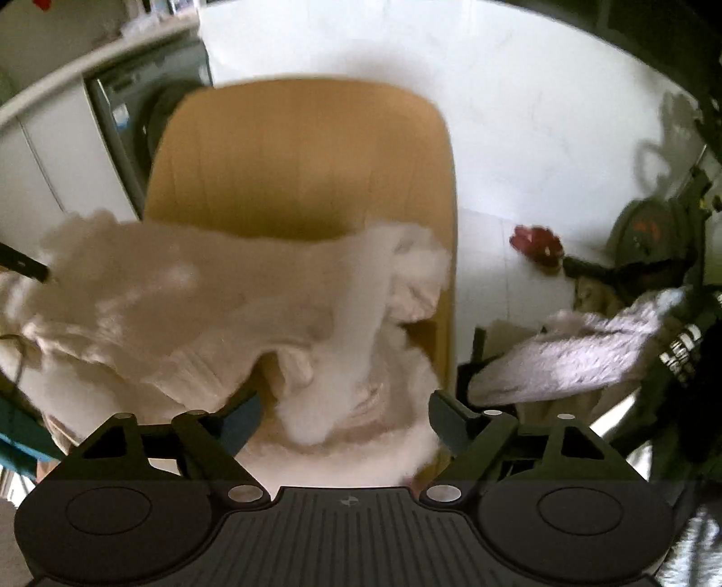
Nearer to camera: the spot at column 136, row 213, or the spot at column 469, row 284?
The spot at column 136, row 213
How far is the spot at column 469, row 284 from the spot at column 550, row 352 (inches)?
43.0 in
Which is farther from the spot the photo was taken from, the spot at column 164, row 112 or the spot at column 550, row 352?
The spot at column 164, row 112
